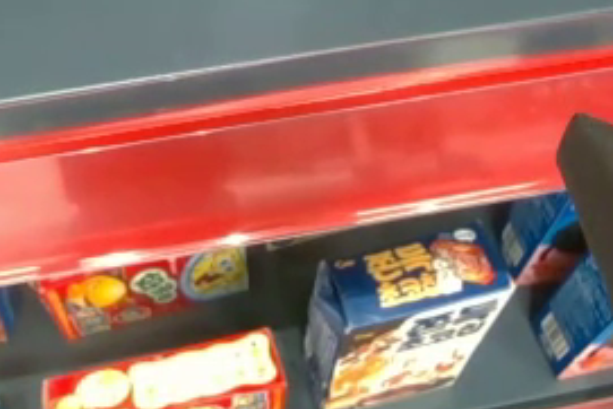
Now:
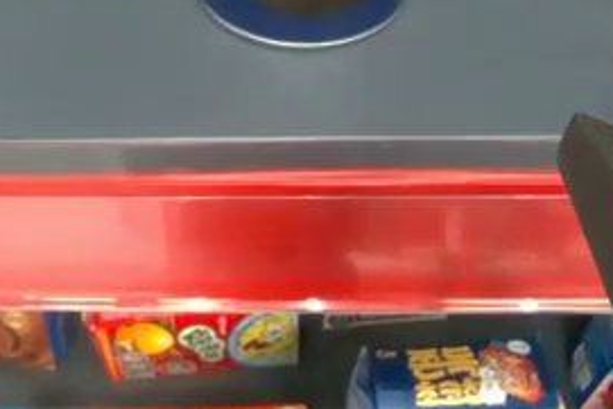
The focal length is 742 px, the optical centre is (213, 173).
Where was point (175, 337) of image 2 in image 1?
[127, 285]
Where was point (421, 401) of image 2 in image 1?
[385, 302]
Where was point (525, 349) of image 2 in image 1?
[471, 236]
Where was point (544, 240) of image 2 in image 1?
[533, 123]
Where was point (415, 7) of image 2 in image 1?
out of view
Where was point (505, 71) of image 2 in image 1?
out of view
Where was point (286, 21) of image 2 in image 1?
out of view
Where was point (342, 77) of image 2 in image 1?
out of view
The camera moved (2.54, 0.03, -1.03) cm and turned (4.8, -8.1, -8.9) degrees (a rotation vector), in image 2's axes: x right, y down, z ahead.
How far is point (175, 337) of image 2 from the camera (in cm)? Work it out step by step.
Same point in image 1: (127, 285)
Lens distortion: small
With the camera's turn undone = (127, 285) rotated by (-4.8, 8.1, 8.9) degrees = (210, 342)
Shift in x = 210 - 175 = 35 px
Pixels from centre = 210 - 213 = -3 px
Depth = (focal length * move right - pixels from centre * move ahead) / shift = (742 * 2.54 - (-3) * (-1.03)) / 35 = (1884.68 - 3.09) / 35 = 1881.59 / 35 = 53.8 cm
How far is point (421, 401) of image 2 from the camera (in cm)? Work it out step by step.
Same point in image 1: (385, 302)
Lens distortion: small
With the camera's turn undone = (385, 302) rotated by (-4.8, 8.1, 8.9) degrees = (476, 409)
Shift in x = 476 - 421 = 55 px
Pixels from centre = 476 - 213 = 263 px
Depth = (focal length * move right - pixels from centre * move ahead) / shift = (742 * 2.54 - 263 * (-1.03)) / 55 = (1884.68 - (-270.89)) / 55 = 2155.57 / 55 = 39.2 cm
